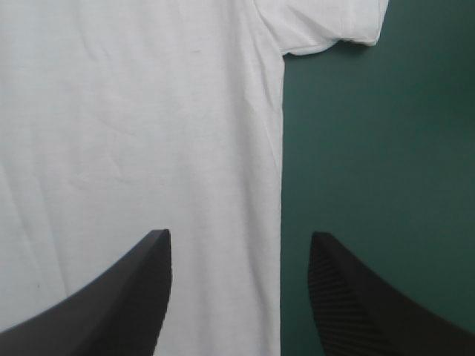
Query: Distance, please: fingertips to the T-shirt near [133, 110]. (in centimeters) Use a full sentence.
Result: The gap from the gripper tips to the T-shirt near [133, 110] is around 14.6 cm.
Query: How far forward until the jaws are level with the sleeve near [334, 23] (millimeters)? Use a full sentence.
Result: Along where the gripper points, the separation between its tips and the sleeve near [334, 23] is 150 mm.
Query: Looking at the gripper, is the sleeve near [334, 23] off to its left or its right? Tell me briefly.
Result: The sleeve near [334, 23] lies to the gripper's right.
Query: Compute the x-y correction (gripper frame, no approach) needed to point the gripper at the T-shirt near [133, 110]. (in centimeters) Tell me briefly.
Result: Move 6.7 cm left and 2.0 cm up.
